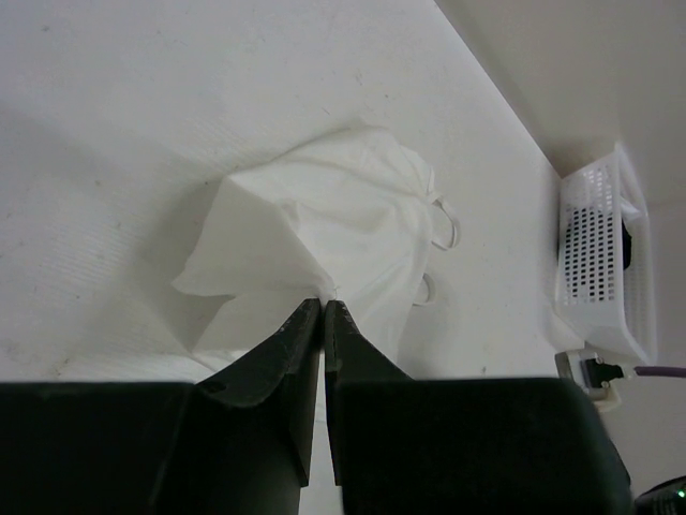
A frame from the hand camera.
How far into the scene is the surface at (x=396, y=497), counting from the camera?
-> 29 mm
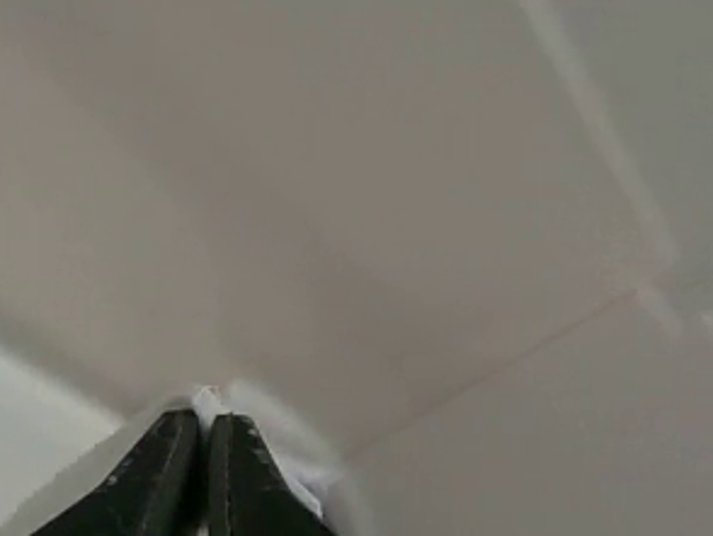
How far into the scene is the surface at (x=566, y=64), counting from the camera?
[1] 1636 mm
[2] 3253 mm
[3] 823 mm
-> [3]
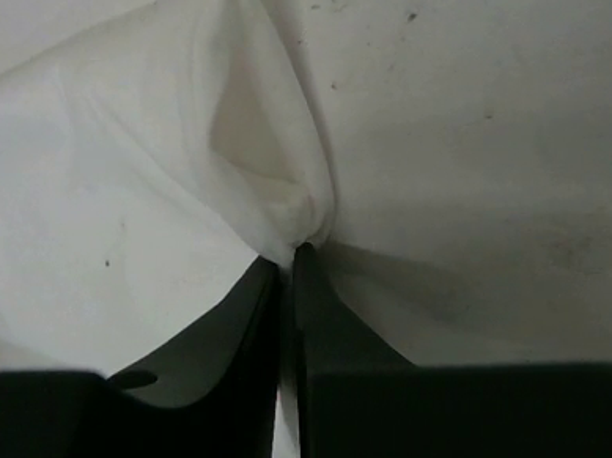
How far into the scene is the surface at (x=13, y=172), counting from the camera?
[1] 257 mm
[2] 174 mm
-> [1]
